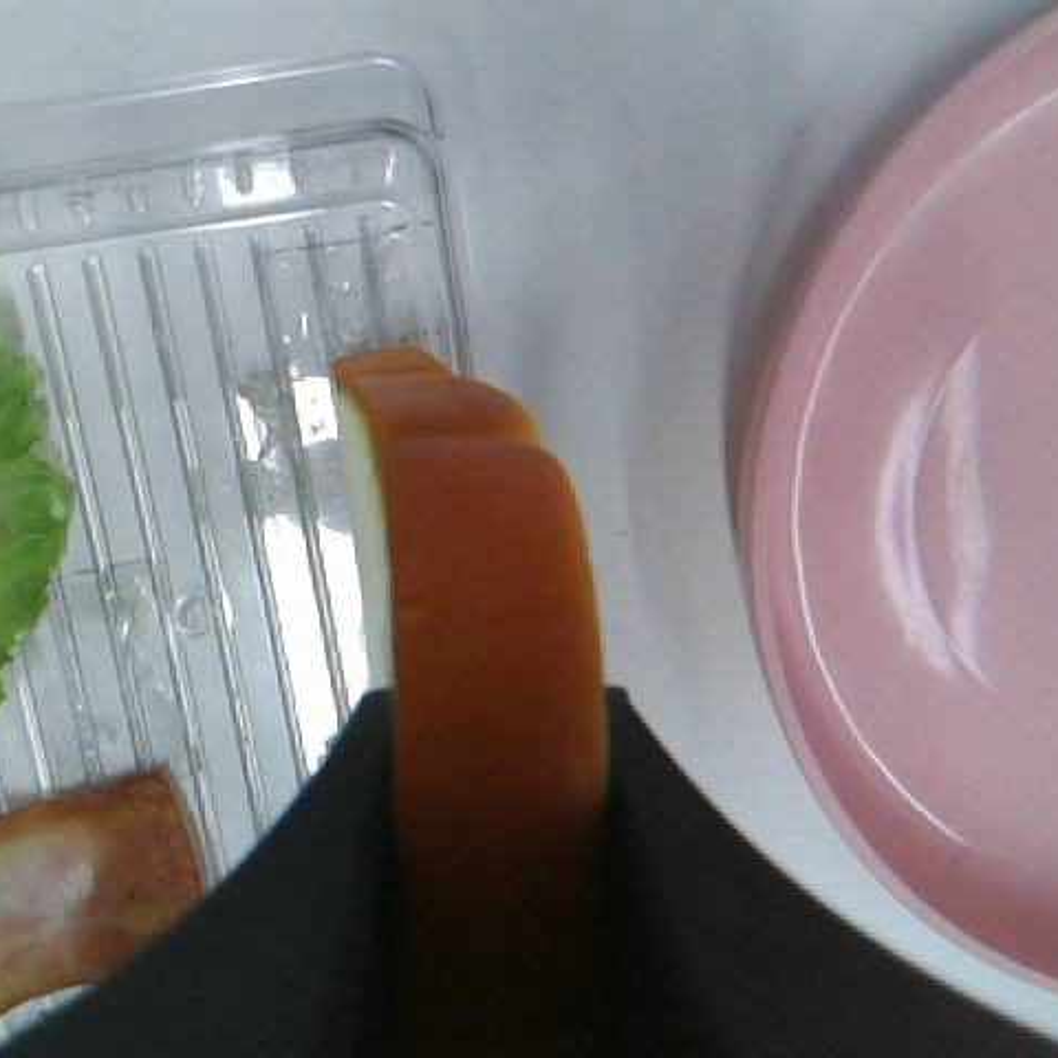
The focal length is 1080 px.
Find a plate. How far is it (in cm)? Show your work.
Position in the image: (968, 483)
Opposite edges: (967, 76), (967, 946)
Apparent span = 946 - 76 = 870 px
Real span: about 16.9 cm
Distance = focal length * real span / apparent span = 1080 * 16.9 / 870 = 21.0 cm
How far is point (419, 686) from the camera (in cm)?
8.9
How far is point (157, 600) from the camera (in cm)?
23.1
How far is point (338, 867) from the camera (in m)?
0.082
